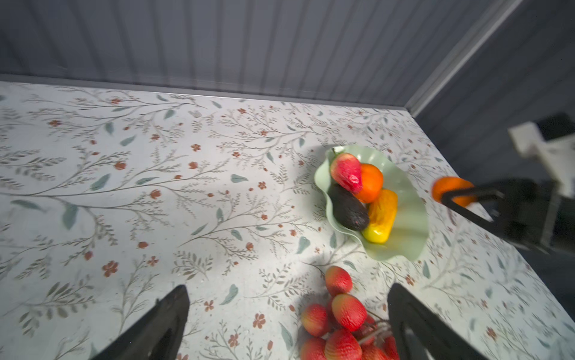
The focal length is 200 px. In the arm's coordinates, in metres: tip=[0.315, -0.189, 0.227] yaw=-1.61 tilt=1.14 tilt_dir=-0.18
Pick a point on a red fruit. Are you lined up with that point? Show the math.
Red fruit: pixel (346, 165)
Going straight down, the gripper lands at: (239, 328)
Error right in the picture ≈ 0.146 m
Error up in the picture ≈ 0.212 m
Picture right, in the arm's axes = (cos(yaw), sin(yaw)) = (cos(-1.61), sin(-1.61)) = (-0.039, -0.999)
Picture up, in the arm's axes = (-sin(yaw), cos(yaw)) = (0.999, -0.039)
Move = error right × picture right + error up × picture up = 0.146 × (-0.039, -0.999) + 0.212 × (0.999, -0.039) = (0.206, -0.154) m
New position = tip + move = (0.315, -0.189) + (0.206, -0.154) = (0.521, -0.343) m
Length of the move = √(0.206² + (-0.154)²) = 0.257 m
Lined up (within 0.02 m)? 0.257 ≥ 0.02, so no
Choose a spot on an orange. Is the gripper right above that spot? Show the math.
Orange: pixel (372, 176)
Going straight down, the gripper lands at: (239, 328)
Error right in the picture ≈ 0.212 m
Error up in the picture ≈ 0.216 m
Picture right, in the arm's axes = (cos(yaw), sin(yaw)) = (cos(-1.61), sin(-1.61)) = (-0.039, -0.999)
Picture up, in the arm's axes = (-sin(yaw), cos(yaw)) = (0.999, -0.039)
Move = error right × picture right + error up × picture up = 0.212 × (-0.039, -0.999) + 0.216 × (0.999, -0.039) = (0.208, -0.220) m
New position = tip + move = (0.315, -0.189) + (0.208, -0.220) = (0.523, -0.409) m
Length of the move = √(0.208² + (-0.220)²) = 0.303 m
Lined up (within 0.02 m)? 0.303 ≥ 0.02, so no
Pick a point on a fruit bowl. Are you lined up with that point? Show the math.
Fruit bowl: pixel (410, 231)
Going straight down, the gripper lands at: (239, 328)
Error right in the picture ≈ 0.289 m
Error up in the picture ≈ 0.135 m
Picture right, in the arm's axes = (cos(yaw), sin(yaw)) = (cos(-1.61), sin(-1.61)) = (-0.039, -0.999)
Picture up, in the arm's axes = (-sin(yaw), cos(yaw)) = (0.999, -0.039)
Move = error right × picture right + error up × picture up = 0.289 × (-0.039, -0.999) + 0.135 × (0.999, -0.039) = (0.124, -0.294) m
New position = tip + move = (0.315, -0.189) + (0.124, -0.294) = (0.439, -0.483) m
Length of the move = √(0.124² + (-0.294)²) = 0.319 m
Lined up (within 0.02 m)? 0.319 ≥ 0.02, so no
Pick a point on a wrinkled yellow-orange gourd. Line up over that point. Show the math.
Wrinkled yellow-orange gourd: pixel (382, 211)
Going straight down, the gripper lands at: (239, 328)
Error right in the picture ≈ 0.235 m
Error up in the picture ≈ 0.164 m
Picture right, in the arm's axes = (cos(yaw), sin(yaw)) = (cos(-1.61), sin(-1.61)) = (-0.039, -0.999)
Picture up, in the arm's axes = (-sin(yaw), cos(yaw)) = (0.999, -0.039)
Move = error right × picture right + error up × picture up = 0.235 × (-0.039, -0.999) + 0.164 × (0.999, -0.039) = (0.155, -0.241) m
New position = tip + move = (0.315, -0.189) + (0.155, -0.241) = (0.470, -0.430) m
Length of the move = √(0.155² + (-0.241)²) = 0.287 m
Lined up before the move (within 0.02 m)? 0.287 ≥ 0.02, so no
